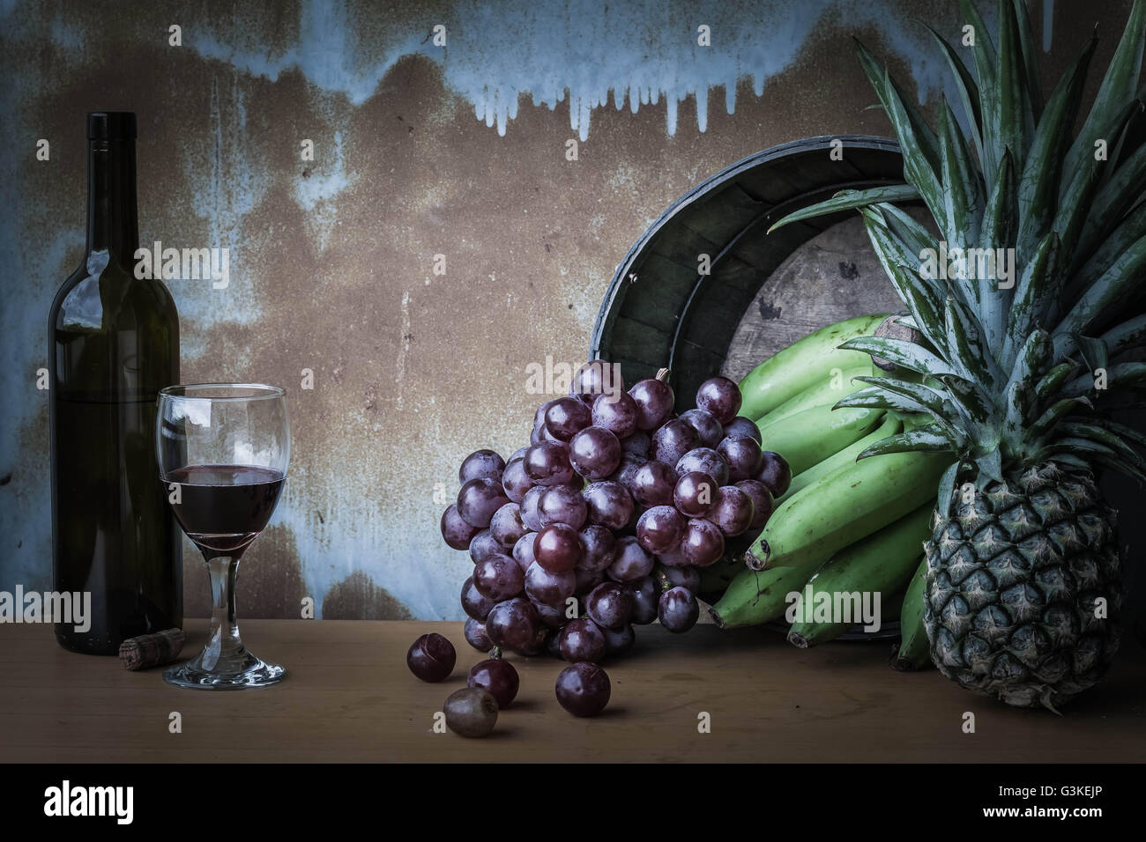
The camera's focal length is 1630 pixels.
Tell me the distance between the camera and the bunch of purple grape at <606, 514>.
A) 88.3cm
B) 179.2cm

A

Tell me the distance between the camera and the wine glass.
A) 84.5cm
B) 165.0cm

A

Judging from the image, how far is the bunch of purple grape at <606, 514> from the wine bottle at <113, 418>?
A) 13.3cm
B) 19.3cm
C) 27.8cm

C

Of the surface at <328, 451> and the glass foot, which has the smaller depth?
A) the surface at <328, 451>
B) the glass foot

B

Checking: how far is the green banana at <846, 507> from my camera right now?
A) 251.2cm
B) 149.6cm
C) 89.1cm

C

